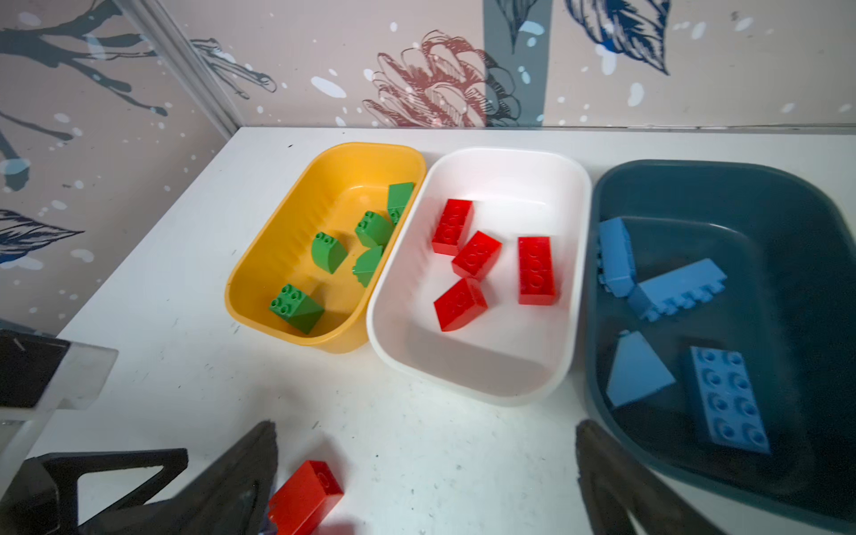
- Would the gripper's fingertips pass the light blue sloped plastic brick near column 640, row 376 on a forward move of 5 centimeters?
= No.
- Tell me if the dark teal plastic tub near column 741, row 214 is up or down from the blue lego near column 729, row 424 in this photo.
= up
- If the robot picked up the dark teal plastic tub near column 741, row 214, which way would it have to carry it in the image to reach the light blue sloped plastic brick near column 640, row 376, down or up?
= down
